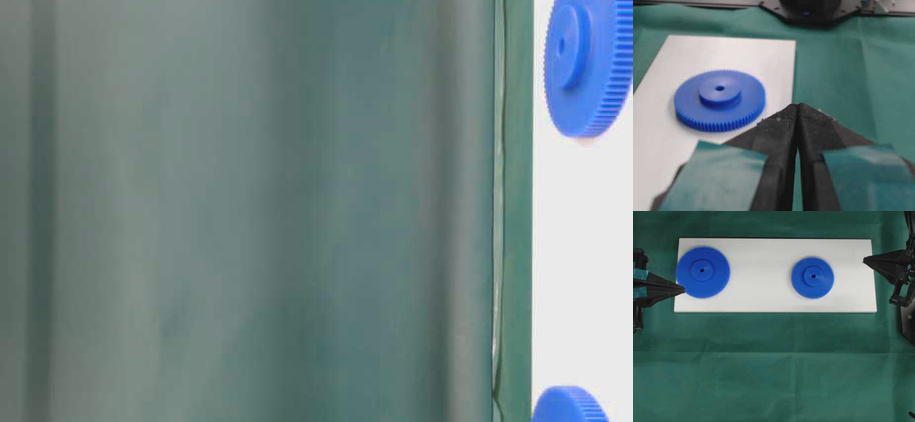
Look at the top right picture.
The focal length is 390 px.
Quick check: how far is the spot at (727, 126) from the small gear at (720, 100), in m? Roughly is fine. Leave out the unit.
0.04

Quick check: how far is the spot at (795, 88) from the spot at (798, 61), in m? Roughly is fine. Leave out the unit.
0.07

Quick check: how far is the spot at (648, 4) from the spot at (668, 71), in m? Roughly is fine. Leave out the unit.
0.26

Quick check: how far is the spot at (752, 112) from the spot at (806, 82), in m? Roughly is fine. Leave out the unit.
0.11

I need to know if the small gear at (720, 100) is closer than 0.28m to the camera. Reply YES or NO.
NO

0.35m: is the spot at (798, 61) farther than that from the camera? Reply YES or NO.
YES

